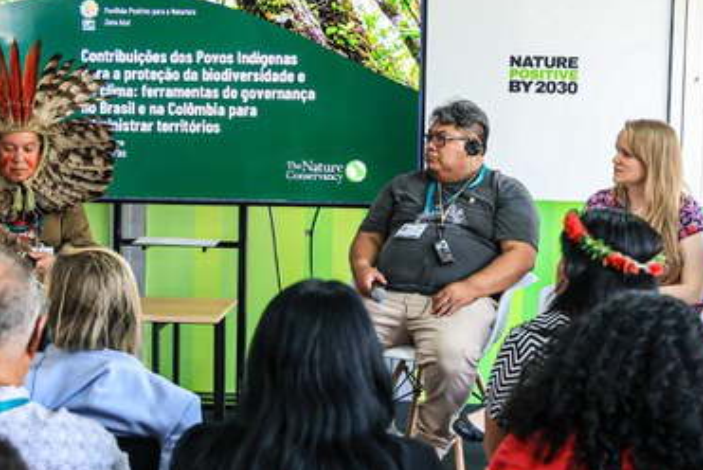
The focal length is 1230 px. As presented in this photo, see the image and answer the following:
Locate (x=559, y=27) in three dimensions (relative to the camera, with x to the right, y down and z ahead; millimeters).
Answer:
(906, -904, 5364)

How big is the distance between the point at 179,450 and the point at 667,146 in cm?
278

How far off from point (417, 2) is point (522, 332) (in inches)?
91.9

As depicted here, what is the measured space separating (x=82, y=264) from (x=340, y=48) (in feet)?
7.97

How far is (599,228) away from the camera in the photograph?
9.59 feet

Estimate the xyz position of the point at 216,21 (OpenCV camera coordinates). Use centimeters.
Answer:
(-56, -88, 503)

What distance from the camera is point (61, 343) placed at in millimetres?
2735

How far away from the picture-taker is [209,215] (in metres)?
5.55

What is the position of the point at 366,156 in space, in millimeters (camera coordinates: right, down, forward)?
(61, -324, 5060)

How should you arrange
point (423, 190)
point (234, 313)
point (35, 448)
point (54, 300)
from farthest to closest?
point (234, 313) → point (423, 190) → point (54, 300) → point (35, 448)

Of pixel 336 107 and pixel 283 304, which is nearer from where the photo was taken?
pixel 283 304

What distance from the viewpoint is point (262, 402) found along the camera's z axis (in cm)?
194

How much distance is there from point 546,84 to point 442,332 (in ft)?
4.80

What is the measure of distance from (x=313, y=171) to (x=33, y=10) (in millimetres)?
1345

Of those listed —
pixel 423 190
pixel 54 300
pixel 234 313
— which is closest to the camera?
pixel 54 300

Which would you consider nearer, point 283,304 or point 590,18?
point 283,304

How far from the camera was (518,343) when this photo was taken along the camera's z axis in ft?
9.62

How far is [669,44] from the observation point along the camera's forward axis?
5.35 meters

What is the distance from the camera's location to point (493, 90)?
5424 mm

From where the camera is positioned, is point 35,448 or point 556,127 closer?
point 35,448

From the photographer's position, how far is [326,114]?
16.6 feet

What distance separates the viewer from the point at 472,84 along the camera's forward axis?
5.43 m

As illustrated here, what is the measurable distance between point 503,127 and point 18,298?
145 inches
